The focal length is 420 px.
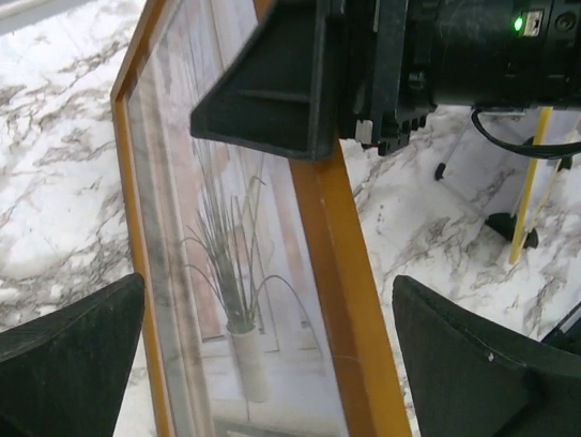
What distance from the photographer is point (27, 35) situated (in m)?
0.511

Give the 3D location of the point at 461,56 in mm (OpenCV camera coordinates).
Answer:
(63, -59, 155)

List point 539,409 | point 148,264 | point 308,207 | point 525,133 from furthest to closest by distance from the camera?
point 525,133 > point 148,264 > point 308,207 > point 539,409

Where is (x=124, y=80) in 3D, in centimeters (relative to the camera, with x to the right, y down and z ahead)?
(-17.4, -14.4, 44.0)

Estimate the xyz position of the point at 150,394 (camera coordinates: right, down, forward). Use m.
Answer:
(-0.150, 0.188, 0.439)

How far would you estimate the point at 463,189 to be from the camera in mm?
600

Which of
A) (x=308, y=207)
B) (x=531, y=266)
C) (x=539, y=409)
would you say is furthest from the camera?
(x=531, y=266)

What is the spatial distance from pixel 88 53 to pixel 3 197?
0.673 feet

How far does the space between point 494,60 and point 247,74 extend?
9.9 cm

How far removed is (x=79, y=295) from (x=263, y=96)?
0.369 metres

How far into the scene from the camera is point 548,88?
0.149 m

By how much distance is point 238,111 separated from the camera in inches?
7.64

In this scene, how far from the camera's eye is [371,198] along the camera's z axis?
1.840 feet

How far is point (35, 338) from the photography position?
0.088m

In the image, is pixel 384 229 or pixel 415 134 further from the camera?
pixel 415 134

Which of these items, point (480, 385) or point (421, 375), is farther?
point (421, 375)

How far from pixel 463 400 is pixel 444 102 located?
123mm

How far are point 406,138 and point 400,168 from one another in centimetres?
40.3

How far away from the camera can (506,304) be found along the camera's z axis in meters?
0.568

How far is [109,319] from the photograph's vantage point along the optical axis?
0.118m

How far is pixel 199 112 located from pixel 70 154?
0.353 m

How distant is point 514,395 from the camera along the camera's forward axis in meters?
0.070

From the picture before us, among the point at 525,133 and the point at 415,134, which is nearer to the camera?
the point at 415,134
